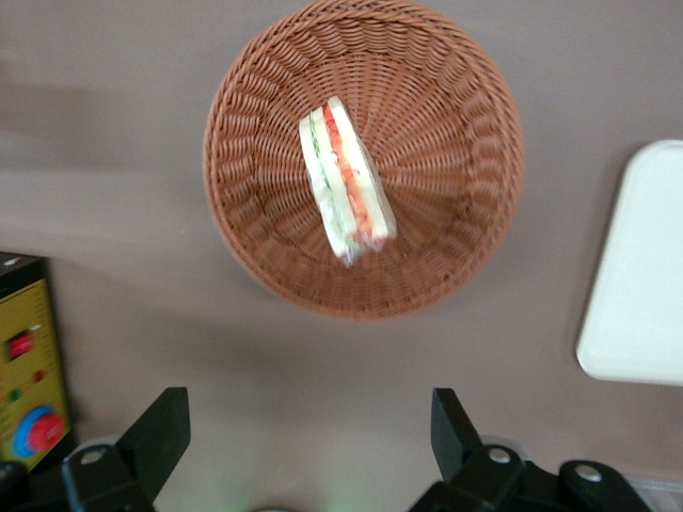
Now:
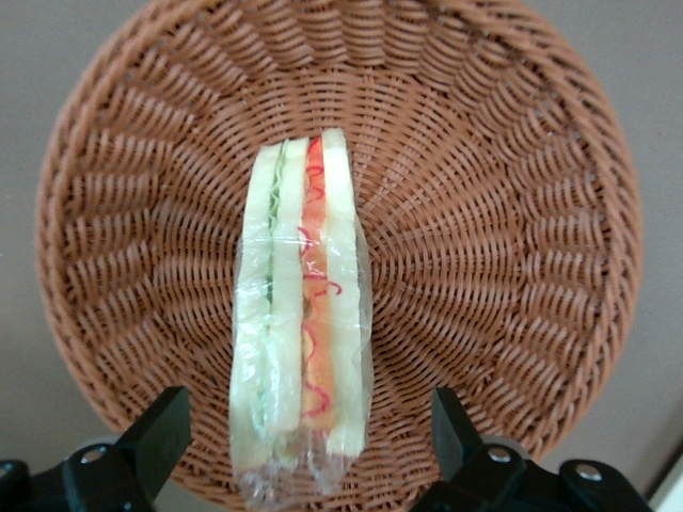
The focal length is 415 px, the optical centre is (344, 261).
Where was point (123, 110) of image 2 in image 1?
[229, 127]
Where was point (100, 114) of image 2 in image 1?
[220, 133]
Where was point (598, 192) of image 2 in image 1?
[478, 78]
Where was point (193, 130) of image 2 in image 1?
[261, 125]
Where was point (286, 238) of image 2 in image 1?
[327, 159]
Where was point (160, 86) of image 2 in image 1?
[241, 109]
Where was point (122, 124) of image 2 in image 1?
[230, 135]
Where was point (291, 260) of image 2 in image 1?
[333, 168]
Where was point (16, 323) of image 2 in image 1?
[203, 265]
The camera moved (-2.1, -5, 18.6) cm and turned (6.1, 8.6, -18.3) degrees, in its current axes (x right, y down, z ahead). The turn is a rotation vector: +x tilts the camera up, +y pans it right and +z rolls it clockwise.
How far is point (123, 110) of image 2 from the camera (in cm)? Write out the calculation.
In image 1: (229, 127)
Lens distortion: small
With the camera's turn undone = (229, 127) rotated by (-6.1, -8.6, 18.3) degrees = (207, 130)
Parallax in x = 207 − 123 = 84 px
Pixels from centre = 207 − 344 = -137 px
Depth = (focal length × move right − pixels from centre × move ahead) ÷ parallax = (415 × (-2.1) − (-137) × 18.6) ÷ 84 = (-871.5 − (-2548.2)) ÷ 84 = 1676.7 ÷ 84 = 20.0 cm
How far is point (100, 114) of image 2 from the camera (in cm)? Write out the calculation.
In image 1: (220, 133)
Lens distortion: small
With the camera's turn undone = (220, 133) rotated by (-6.1, -8.6, 18.3) degrees = (196, 132)
Parallax in x = 196 − 100 = 96 px
Pixels from centre = 196 − 344 = -148 px
Depth = (focal length × move right − pixels from centre × move ahead) ÷ parallax = (415 × (-2.1) − (-148) × 18.6) ÷ 96 = (-871.5 − (-2752.8)) ÷ 96 = 1881.3 ÷ 96 = 19.6 cm
